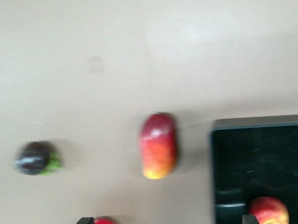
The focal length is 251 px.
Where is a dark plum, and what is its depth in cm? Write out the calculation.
Location: (37, 158)
Edges: (36, 141), (38, 174)
Size in pixels = sqrt((38 - 36)**2 + (174 - 141)**2) = 33 px
Physical size ~ 6.2 cm
Depth = focal length * physical size / size in pixels = 251 * 6.2 / 33 = 47.2 cm
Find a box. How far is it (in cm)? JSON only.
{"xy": [280, 124], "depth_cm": 38.5}
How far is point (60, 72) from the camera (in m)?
0.454
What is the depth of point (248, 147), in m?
0.447
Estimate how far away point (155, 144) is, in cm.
41.6
